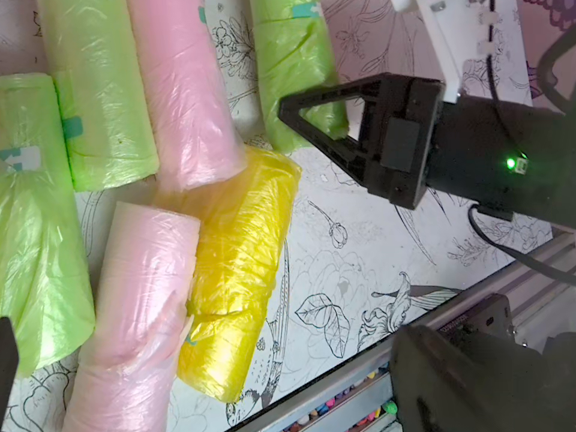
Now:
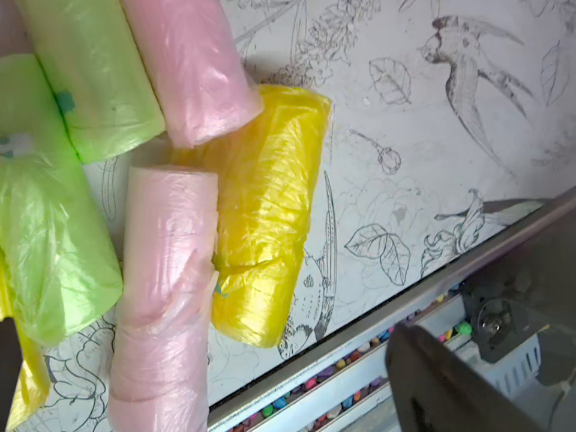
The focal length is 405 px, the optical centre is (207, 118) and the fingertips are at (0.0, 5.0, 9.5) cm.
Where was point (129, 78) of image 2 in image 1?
[136, 117]
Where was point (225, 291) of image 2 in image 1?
[194, 339]
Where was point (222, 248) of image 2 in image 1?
[195, 295]
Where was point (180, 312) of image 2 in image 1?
[154, 354]
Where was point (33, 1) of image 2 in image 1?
[63, 30]
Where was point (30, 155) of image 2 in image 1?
[36, 171]
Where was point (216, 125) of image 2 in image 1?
[207, 173]
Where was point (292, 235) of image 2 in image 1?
[261, 288]
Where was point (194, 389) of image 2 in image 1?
out of view
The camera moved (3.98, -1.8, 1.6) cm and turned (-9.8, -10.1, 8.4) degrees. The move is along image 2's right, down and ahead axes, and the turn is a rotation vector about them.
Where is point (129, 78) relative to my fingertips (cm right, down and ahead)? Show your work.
Match in image 1: (136, 117)
Lens distortion: small
Corrected for the turn = (136, 117) rotated by (9.8, 10.1, -8.4) degrees = (203, 53)
Parallax in x = 203 - 129 = 74 px
Pixels from centre = 203 - 207 = -4 px
Depth = (focal length · move right - pixels from centre · move ahead) / parallax = (405 · 3.98 - (-4) · 1.6) / 74 = (1611.9 - (-6.4)) / 74 = 1618.3 / 74 = 21.9 cm
Right of the camera ≈ -4.2 cm
Down from the camera ≈ -2.0 cm
From the fingertips = (right, down, depth) - fingertips = (-4.2, -2.0, 21.9) - (0.0, 5.0, 9.5) = (-4.2, -7.0, 12.4) cm
Between the fingers? no
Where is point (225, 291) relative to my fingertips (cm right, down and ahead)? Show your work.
Match in image 1: (194, 339)
Lens distortion: small
Corrected for the turn = (194, 339) rotated by (9.8, 10.1, -8.4) degrees = (290, 253)
Parallax in x = 290 - 225 = 65 px
Pixels from centre = 290 - 207 = 83 px
Depth = (focal length · move right - pixels from centre · move ahead) / parallax = (405 · 3.98 - 83 · 1.6) / 65 = (1611.9 - 132.8) / 65 = 1479.1 / 65 = 22.8 cm
Right of the camera ≈ 1.0 cm
Down from the camera ≈ 9.2 cm
From the fingertips = (right, down, depth) - fingertips = (1.0, 9.2, 22.8) - (0.0, 5.0, 9.5) = (1.0, 4.2, 13.3) cm
Between the fingers? no
